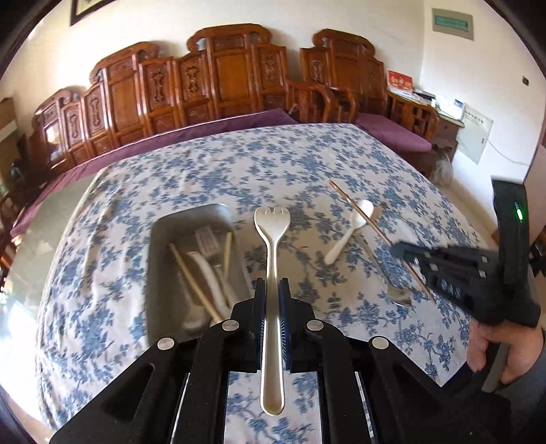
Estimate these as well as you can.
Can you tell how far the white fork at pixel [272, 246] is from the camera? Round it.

6 in

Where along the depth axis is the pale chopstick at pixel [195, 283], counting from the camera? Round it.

10 in

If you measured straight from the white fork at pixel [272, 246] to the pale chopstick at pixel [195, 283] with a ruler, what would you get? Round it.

6 in

